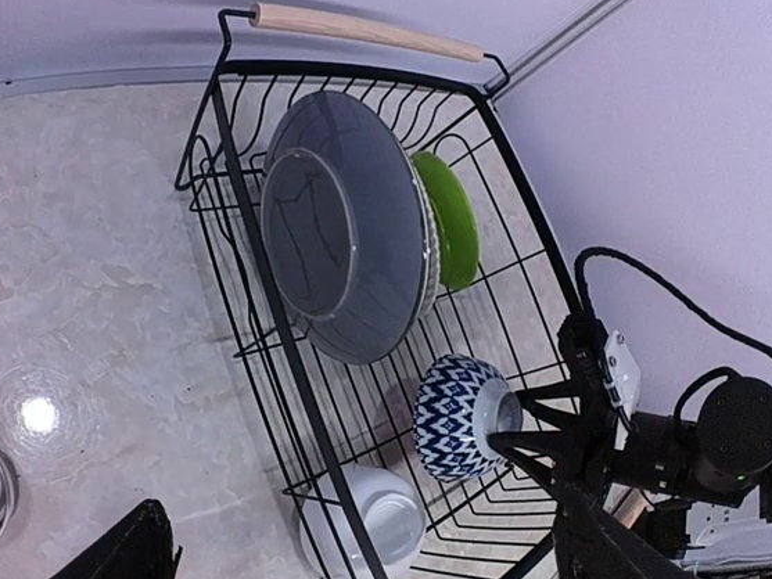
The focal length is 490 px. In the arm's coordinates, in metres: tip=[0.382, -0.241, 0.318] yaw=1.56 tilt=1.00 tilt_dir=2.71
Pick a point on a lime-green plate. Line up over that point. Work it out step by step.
Lime-green plate: pixel (458, 227)
Going straight down, the gripper lands at: (147, 492)
Offset right in the image ≈ 0.232 m
Offset up in the image ≈ 0.240 m
Image right, in the arm's axes = (cos(yaw), sin(yaw)) = (cos(1.56), sin(1.56)) = (0.011, 1.000)
Image up, in the arm's axes = (-sin(yaw), cos(yaw)) = (-1.000, 0.011)
Move = offset right × image right + offset up × image up = 0.232 × (0.011, 1.000) + 0.240 × (-1.000, 0.011) = (-0.237, 0.235) m
Goal = tip + move = (0.382, -0.241) + (-0.237, 0.235) = (0.145, -0.006) m
Distance to move = √((-0.237)² + 0.235²) = 0.334 m
Lined up before the move (within 0.02 m)? 0.334 ≥ 0.02, so no
